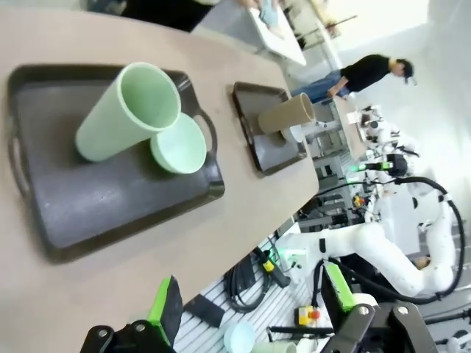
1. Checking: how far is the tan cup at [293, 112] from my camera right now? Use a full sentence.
From the viewpoint of this photo, the tan cup at [293, 112] is 72.4 centimetres away.
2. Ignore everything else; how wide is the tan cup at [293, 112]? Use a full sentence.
The true width of the tan cup at [293, 112] is 7.3 centimetres.
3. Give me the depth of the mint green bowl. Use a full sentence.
Along the camera's viewing axis, the mint green bowl is 46.1 centimetres out.
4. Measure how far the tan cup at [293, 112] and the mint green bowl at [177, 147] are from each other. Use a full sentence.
Between the tan cup at [293, 112] and the mint green bowl at [177, 147], the distance is 39.7 centimetres.
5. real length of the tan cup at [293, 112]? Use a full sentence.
The true length of the tan cup at [293, 112], not its pixel size, is 17.7 centimetres.
